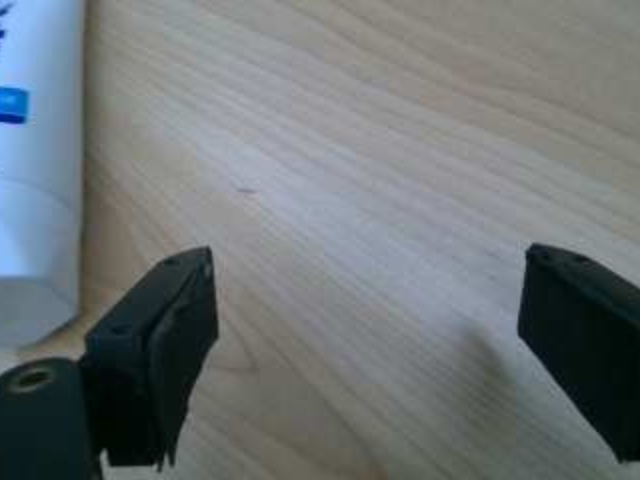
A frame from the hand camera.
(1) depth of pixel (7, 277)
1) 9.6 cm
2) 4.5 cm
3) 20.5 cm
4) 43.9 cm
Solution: 1
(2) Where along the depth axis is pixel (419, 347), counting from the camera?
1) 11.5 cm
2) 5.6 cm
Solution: 1
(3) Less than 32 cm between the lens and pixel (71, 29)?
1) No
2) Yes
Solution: 2
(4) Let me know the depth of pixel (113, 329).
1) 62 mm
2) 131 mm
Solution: 1
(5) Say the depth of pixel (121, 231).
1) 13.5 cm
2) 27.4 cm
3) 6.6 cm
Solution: 1
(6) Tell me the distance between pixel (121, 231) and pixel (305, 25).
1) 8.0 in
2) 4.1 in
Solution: 2
